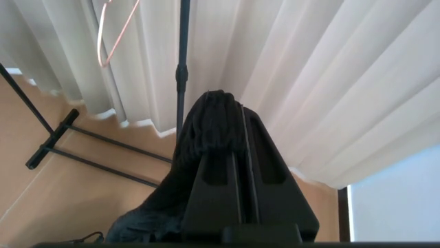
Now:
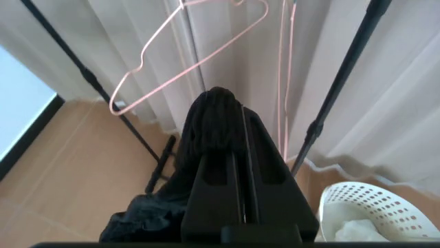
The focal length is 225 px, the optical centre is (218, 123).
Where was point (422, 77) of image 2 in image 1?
[282, 55]
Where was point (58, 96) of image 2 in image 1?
out of view
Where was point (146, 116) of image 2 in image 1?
[46, 84]
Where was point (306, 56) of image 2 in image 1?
[193, 21]
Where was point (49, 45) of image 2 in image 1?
out of view
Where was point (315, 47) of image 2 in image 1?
[199, 11]
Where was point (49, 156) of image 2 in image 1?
out of view
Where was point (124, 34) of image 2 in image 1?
out of view
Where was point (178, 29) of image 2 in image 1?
out of view
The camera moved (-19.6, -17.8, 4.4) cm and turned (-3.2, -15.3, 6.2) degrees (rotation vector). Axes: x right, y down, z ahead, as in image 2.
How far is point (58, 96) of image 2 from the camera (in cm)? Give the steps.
Match in image 1: out of view, so can't triangulate
Estimated depth ≈ 176.1 cm
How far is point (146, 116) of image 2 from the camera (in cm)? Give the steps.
Match in image 1: (46, 84)
Lens distortion: small
Corrected for the turn = (46, 84) rotated by (3.2, 15.3, -6.2) degrees = (122, 91)
Parallax in y = 91 - 116 = -25 px
Pixels from centre = 91 - 123 = -32 px
Depth = (focal length · move down - pixels from centre · move ahead) / parallax = (225 · (-17.8) - (-32) · 4.4) / (-25) = (-4005 - (-140.8)) / (-25) = -3864.2 / (-25) = 154.6 cm
